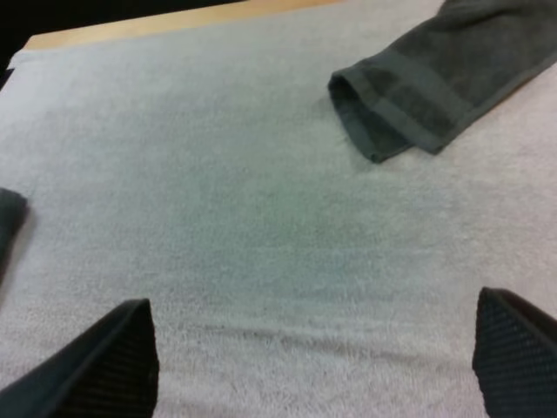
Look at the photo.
**Question:** Depth estimate for the surface at x=10, y=263, please.
**Answer:** around 614 mm

**Question:** Depth estimate for the surface at x=433, y=263, please.
**Answer:** around 439 mm

**Question:** Depth estimate for the surface at x=451, y=274, please.
**Answer:** around 429 mm

**Question:** Depth estimate for the surface at x=429, y=256, please.
**Answer:** around 444 mm

**Question:** Depth estimate for the surface at x=229, y=119, please.
**Answer:** around 622 mm

**Question:** Depth estimate for the surface at x=70, y=212, please.
**Answer:** around 628 mm

**Question:** Tell me the distance between the camera and the surface at x=149, y=221.
**Answer:** around 577 mm

**Question:** What's the spatial distance between the surface at x=433, y=263 and the surface at x=10, y=263?
**Answer:** around 472 mm

